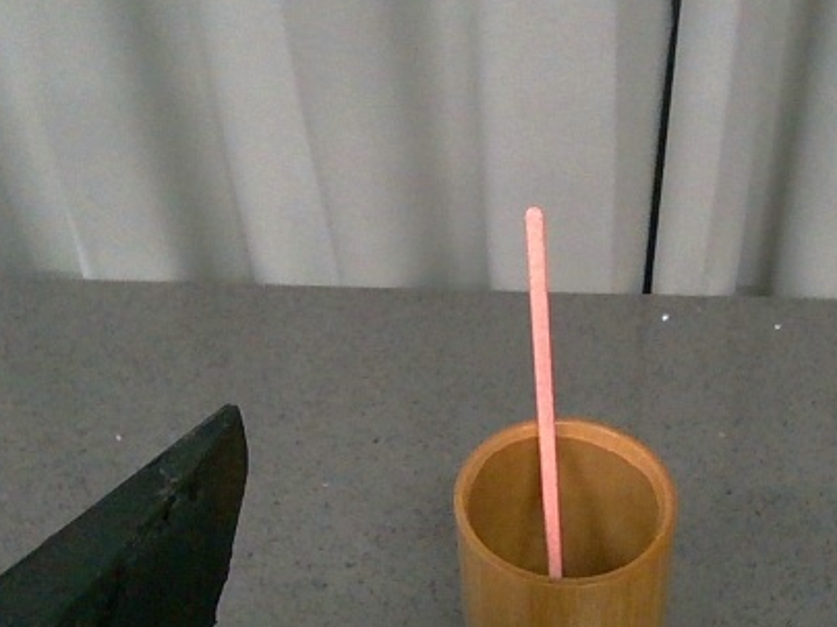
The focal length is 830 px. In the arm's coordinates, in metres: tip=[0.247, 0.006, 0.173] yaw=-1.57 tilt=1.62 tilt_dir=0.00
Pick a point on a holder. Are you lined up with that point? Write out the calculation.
Holder: pixel (566, 609)
Spot straight below the gripper: below the picture
Offset right in the picture ~ 0.008 m
Offset up in the picture ~ 0.107 m
Picture right, in the arm's axes = (cos(yaw), sin(yaw)) = (cos(-1.57), sin(-1.57)) = (0.001, -1.000)
Picture up, in the arm's axes = (-sin(yaw), cos(yaw)) = (1.000, 0.001)
Move = offset right * picture right + offset up * picture up = 0.008 * (0.001, -1.000) + 0.107 * (1.000, 0.001) = (0.107, -0.008) m
Goal = tip + move = (0.247, 0.006) + (0.107, -0.008) = (0.354, -0.002) m
Length of the move = sqrt(0.107**2 + (-0.008)**2) = 0.107 m
Lined up (within 0.02 m)? 0.107 >= 0.02, so no
